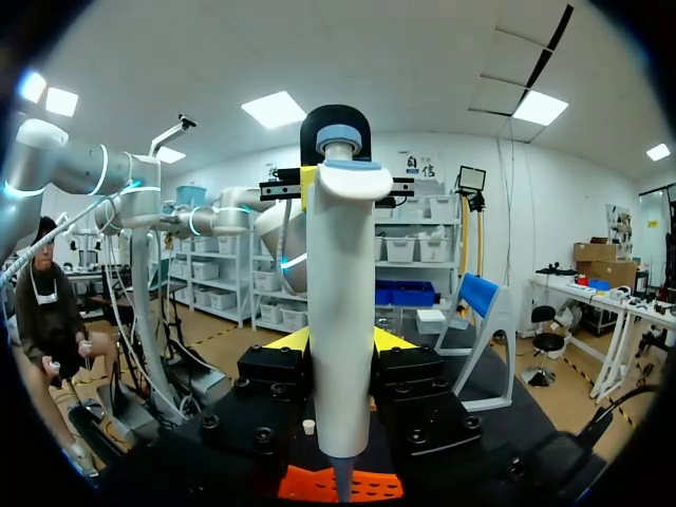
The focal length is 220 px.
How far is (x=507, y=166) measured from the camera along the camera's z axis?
88.28 inches

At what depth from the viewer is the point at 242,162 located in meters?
3.294

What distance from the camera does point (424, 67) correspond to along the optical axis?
1.369m

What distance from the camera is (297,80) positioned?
1665mm

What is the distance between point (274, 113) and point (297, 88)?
0.506 metres

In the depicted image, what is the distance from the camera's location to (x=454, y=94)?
65.51 inches

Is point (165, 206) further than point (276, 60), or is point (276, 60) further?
point (165, 206)

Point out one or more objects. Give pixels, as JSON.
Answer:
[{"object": "pipette", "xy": [343, 243]}]

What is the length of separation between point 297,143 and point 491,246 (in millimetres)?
3038

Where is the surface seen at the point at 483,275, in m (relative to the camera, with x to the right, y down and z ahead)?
(1.729, 0.349, 2.334)

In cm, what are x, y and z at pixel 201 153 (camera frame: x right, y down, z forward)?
(-244.1, -160.9, 304.7)

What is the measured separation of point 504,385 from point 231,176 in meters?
4.071

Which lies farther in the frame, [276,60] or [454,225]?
[454,225]

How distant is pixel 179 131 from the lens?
0.655m

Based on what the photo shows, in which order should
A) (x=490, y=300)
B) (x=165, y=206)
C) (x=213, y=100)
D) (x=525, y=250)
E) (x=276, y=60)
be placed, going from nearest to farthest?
(x=490, y=300), (x=276, y=60), (x=213, y=100), (x=525, y=250), (x=165, y=206)

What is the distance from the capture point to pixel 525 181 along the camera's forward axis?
7.109 feet

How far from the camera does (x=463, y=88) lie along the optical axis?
60.05 inches

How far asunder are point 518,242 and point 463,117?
1.699 metres
